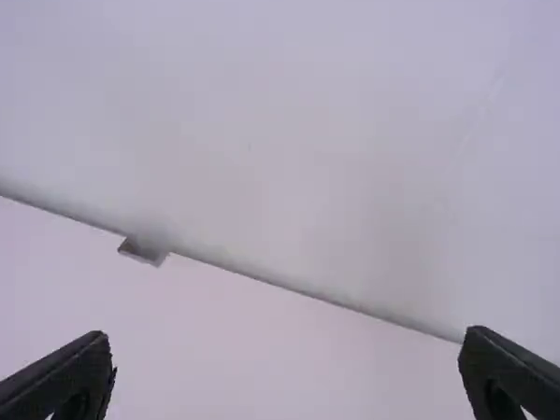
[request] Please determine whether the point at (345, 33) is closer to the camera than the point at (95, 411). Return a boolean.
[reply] False
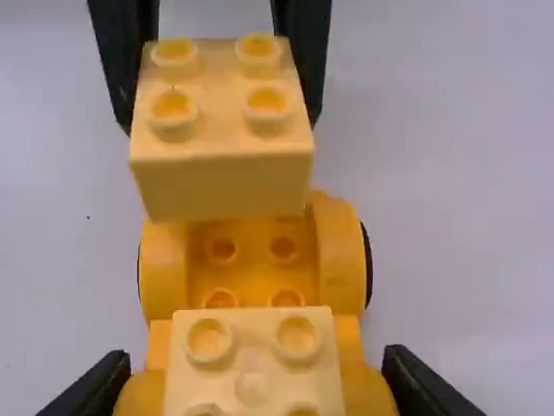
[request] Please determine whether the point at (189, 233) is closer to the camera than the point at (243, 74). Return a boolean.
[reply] False
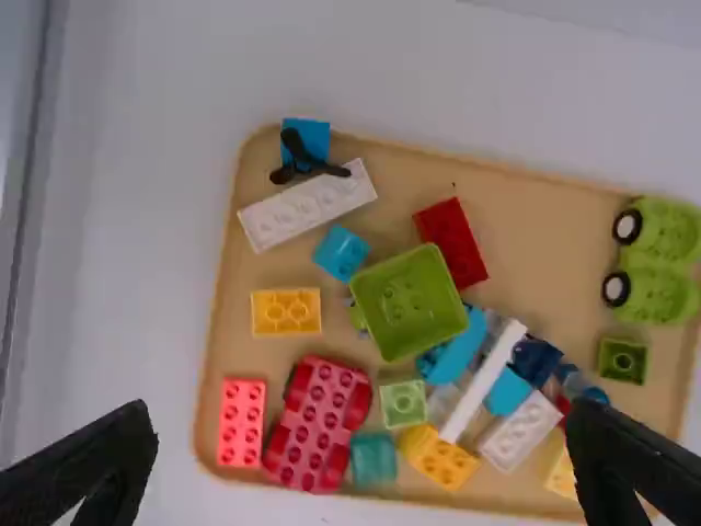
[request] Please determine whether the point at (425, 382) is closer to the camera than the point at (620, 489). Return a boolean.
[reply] False
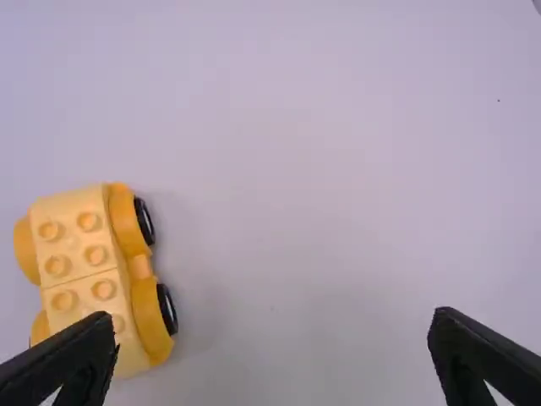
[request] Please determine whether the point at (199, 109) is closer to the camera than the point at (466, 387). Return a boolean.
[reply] False
